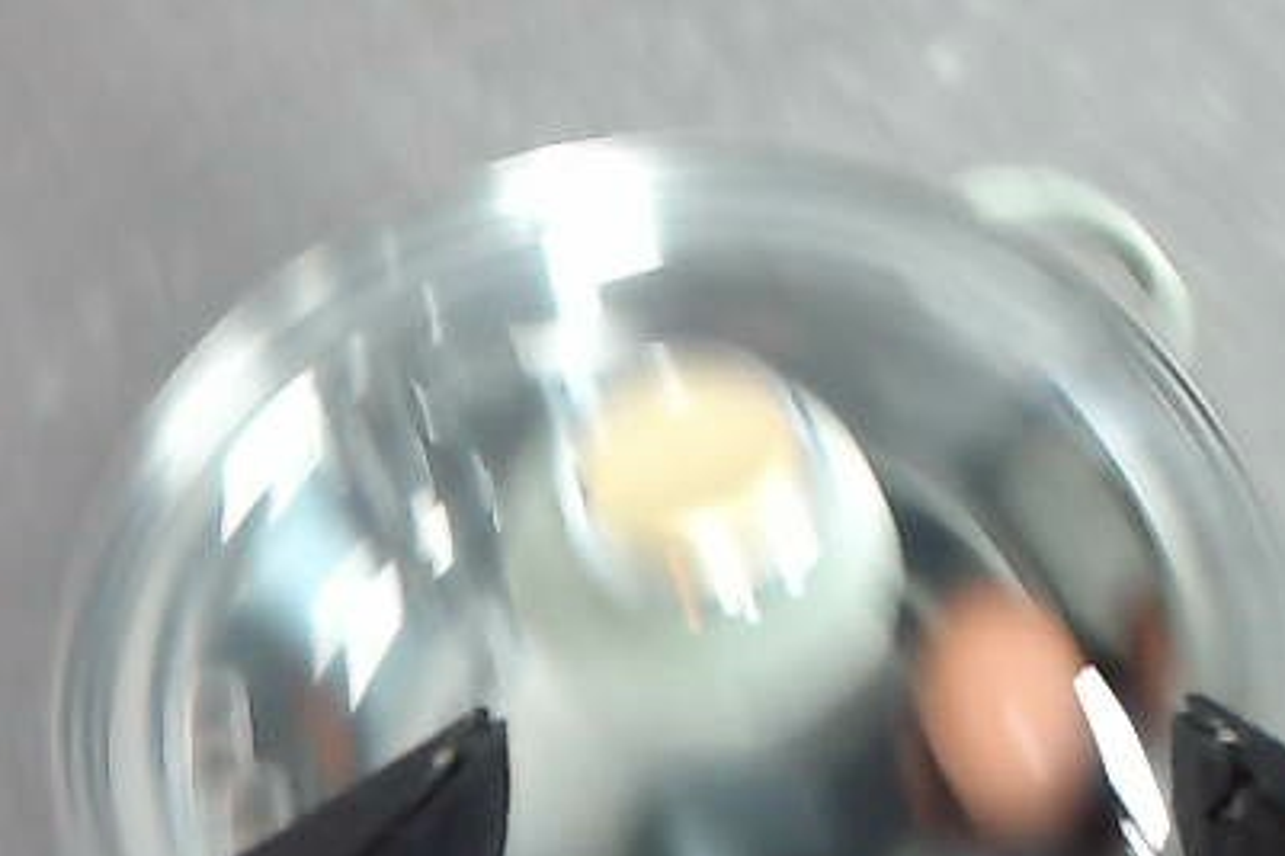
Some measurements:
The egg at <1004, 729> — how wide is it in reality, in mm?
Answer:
38 mm
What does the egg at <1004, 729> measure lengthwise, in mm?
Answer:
63 mm
